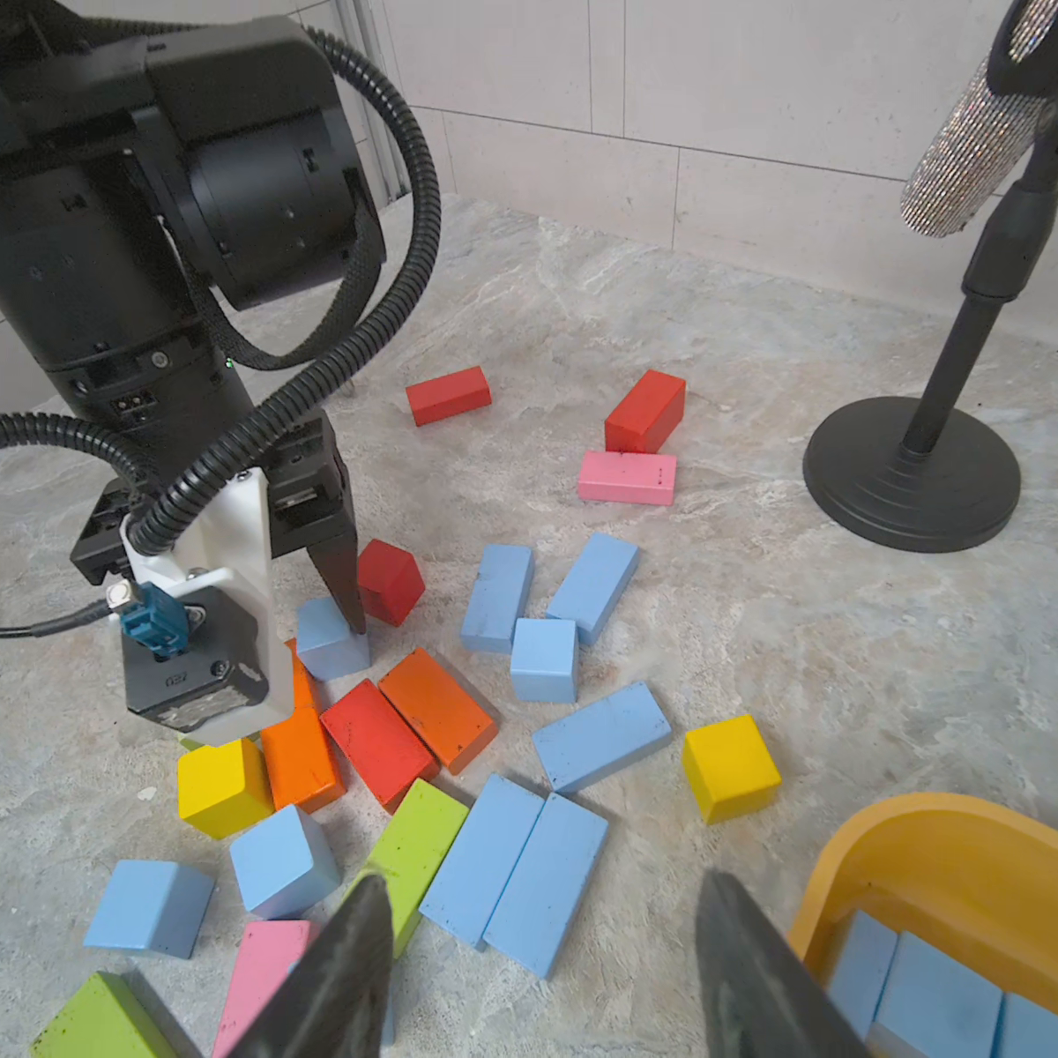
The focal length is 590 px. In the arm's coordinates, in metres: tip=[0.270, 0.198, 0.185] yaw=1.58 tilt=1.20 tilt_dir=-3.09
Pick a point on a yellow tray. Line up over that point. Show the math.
Yellow tray: pixel (913, 811)
Going straight down, the gripper lands at: (600, 1033)
Offset right in the image ≈ 0.110 m
Offset up in the image ≈ 0.049 m
Image right, in the arm's axes = (cos(yaw), sin(yaw)) = (cos(1.58), sin(1.58)) = (-0.009, 1.000)
Image up, in the arm's axes = (-sin(yaw), cos(yaw)) = (-1.000, -0.009)
Move = offset right × image right + offset up × image up = 0.110 × (-0.009, 1.000) + 0.049 × (-1.000, -0.009) = (-0.050, 0.110) m
New position = tip + move = (0.270, 0.198) + (-0.050, 0.110) = (0.220, 0.308) m
Distance to move = √((-0.050)² + 0.110²) = 0.121 m
Lined up before moving (within 0.02 m)? 0.121 ≥ 0.02, so no
